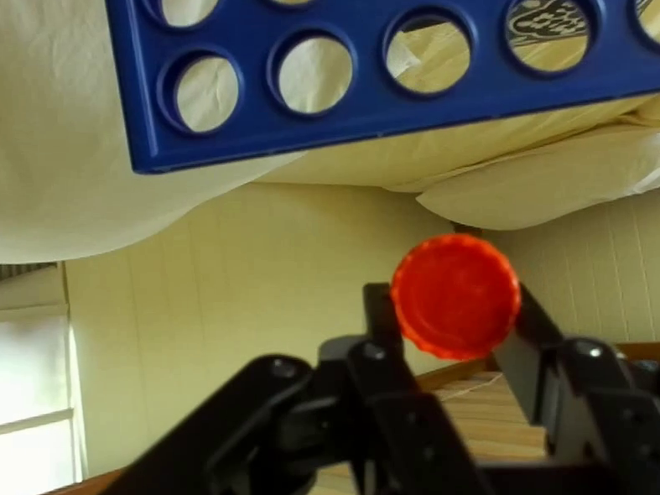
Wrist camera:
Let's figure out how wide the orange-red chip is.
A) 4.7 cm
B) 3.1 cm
B) 3.1 cm
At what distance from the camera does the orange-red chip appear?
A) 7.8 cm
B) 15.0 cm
B) 15.0 cm
